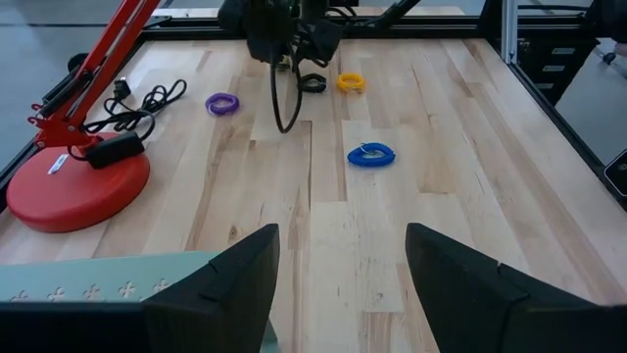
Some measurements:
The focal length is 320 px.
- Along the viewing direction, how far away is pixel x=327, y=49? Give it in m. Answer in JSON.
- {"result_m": 0.479}
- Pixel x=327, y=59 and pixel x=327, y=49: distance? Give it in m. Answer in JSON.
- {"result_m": 0.014}
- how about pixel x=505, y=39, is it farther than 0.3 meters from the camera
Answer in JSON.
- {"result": true}
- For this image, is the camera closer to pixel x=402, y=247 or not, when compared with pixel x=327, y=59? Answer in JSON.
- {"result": true}
